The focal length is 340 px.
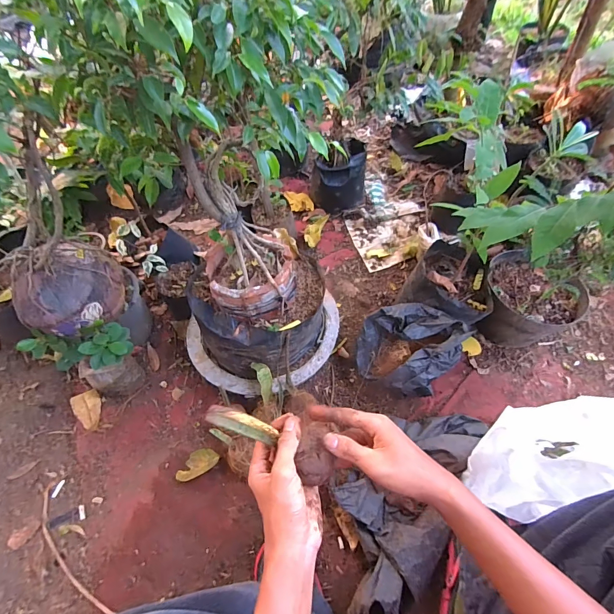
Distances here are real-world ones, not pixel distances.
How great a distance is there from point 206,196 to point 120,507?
664mm

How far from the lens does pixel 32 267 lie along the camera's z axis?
2.172 ft

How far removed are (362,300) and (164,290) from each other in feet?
1.721

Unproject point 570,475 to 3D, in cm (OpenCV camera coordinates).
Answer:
(37.5, 24.0, 48.9)

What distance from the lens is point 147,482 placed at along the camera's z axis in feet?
2.435

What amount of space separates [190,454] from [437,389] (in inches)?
22.62

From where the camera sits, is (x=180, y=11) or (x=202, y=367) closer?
(x=180, y=11)

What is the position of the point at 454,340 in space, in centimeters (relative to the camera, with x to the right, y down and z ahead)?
(29.8, 6.8, 69.7)

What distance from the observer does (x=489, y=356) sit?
83.3 centimetres

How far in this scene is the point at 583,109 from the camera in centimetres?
102.4

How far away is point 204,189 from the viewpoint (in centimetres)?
54.9

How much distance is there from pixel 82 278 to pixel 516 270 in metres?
0.968

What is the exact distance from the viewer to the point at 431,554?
0.588 meters

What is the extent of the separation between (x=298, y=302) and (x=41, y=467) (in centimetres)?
68.4

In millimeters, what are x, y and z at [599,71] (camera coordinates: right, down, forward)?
(852, -686, 1002)

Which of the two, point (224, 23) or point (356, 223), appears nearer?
point (224, 23)

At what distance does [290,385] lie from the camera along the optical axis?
739mm

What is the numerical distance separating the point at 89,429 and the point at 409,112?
1.394 metres

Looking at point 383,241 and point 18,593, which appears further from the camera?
point 383,241

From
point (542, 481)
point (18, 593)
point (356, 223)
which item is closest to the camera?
point (542, 481)

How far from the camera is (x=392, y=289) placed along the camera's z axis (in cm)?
96.0

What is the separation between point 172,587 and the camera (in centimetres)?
64.9

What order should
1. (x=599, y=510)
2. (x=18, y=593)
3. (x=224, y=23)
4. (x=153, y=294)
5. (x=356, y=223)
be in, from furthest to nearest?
1. (x=356, y=223)
2. (x=153, y=294)
3. (x=18, y=593)
4. (x=599, y=510)
5. (x=224, y=23)
